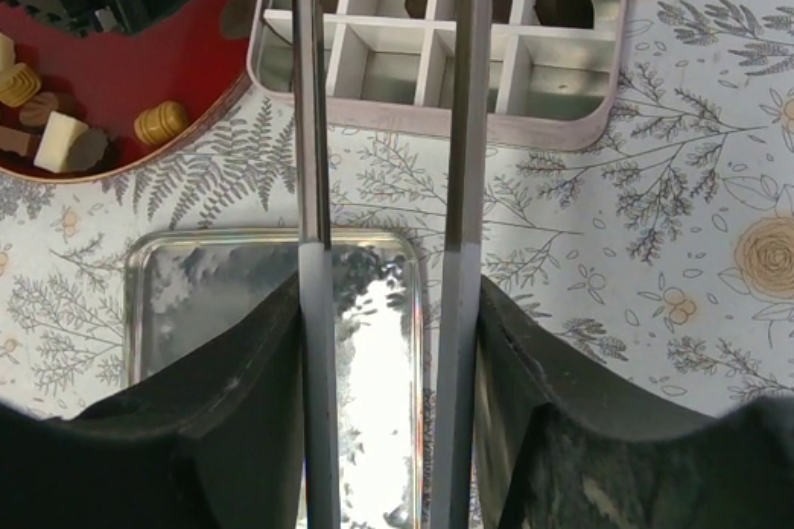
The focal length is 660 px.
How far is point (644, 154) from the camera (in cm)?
33.2
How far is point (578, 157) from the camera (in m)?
0.34
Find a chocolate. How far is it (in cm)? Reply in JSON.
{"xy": [565, 5], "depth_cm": 31.2}
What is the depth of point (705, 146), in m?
0.33
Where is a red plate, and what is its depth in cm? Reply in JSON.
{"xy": [175, 63], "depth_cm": 41.5}
